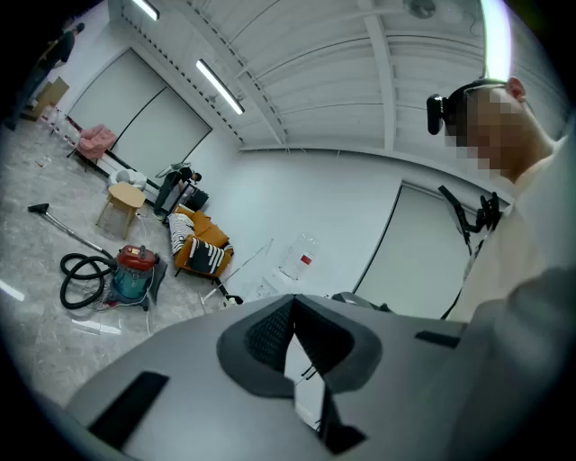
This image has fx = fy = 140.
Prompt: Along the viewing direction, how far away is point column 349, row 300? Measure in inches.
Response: Looks like 6.0 in.

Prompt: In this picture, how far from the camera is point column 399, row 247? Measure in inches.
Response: Point column 399, row 247 sits about 42.8 in away.

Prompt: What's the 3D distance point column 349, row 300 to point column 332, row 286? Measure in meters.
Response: approx 1.201 m

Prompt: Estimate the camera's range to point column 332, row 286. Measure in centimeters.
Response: Looks like 121.7 cm.

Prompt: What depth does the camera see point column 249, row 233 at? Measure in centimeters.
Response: 195.3 cm from the camera.

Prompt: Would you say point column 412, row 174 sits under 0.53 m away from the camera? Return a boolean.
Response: False

